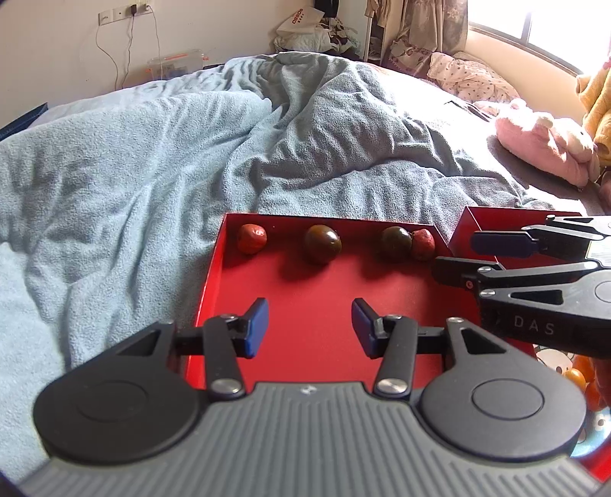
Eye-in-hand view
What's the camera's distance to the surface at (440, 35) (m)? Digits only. 1.472
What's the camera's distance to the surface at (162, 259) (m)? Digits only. 0.270
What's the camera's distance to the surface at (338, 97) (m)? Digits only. 0.433
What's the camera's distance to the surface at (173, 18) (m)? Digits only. 1.187
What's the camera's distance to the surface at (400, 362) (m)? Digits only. 0.070
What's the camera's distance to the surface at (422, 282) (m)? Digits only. 0.279
